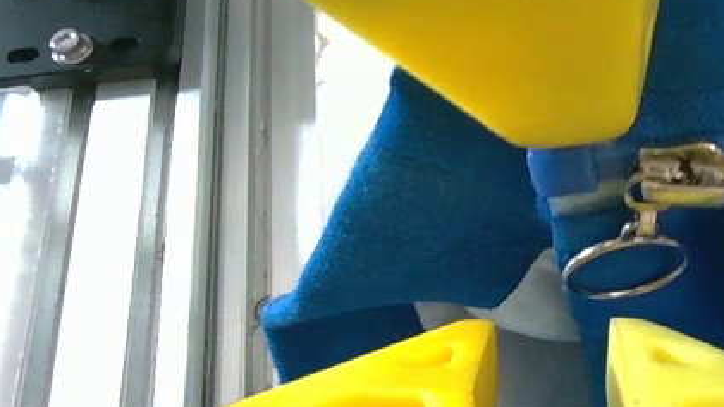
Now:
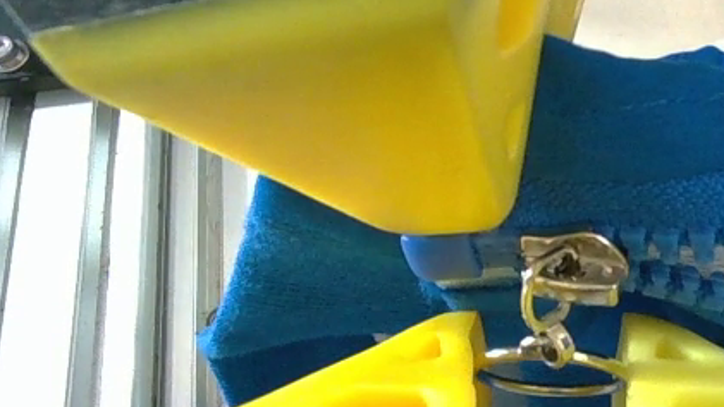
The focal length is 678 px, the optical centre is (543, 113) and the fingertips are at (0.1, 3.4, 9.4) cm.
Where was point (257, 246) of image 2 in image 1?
[363, 189]
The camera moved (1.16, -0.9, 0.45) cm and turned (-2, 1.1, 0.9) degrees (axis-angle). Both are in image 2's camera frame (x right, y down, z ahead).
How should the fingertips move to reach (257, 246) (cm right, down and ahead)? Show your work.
Same point in image 1: (363, 189)
Lens distortion: small
Corrected for the turn = (363, 189) rotated by (2, -1.1, -0.9) degrees = (351, 168)
Shift in x = 351 − 257 = 94 px
Pixels from centre = 351 − 543 = -192 px
Depth = (focal length × move right − pixels from centre × move ahead) ÷ shift = (678 × 1.16 − (-192) × 0.45) ÷ 94 = (786.48 − (-86.4)) ÷ 94 = 872.88 ÷ 94 = 9.3 cm
Right of the camera = (x − centre x) × depth ÷ focal length = (257 − 543) × 9.3 ÷ 678 = -3.9 cm
Down from the camera = (y − centre y) × depth ÷ focal length = (246 − 113) × 9.3 ÷ 678 = 1.8 cm
Offset = (right, down, depth) − fingertips = (-3.9, 1.8, 9.3) − (0.1, 3.4, 9.4) = (-4.0, -1.6, -0.1) cm
Is that point where the fingertips would close? maybe
